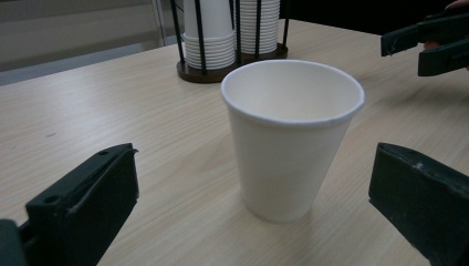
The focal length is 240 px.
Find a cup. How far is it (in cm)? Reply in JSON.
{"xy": [293, 133], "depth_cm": 11.3}
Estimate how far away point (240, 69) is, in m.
0.15
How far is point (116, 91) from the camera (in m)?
0.34
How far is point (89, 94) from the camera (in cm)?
33.5
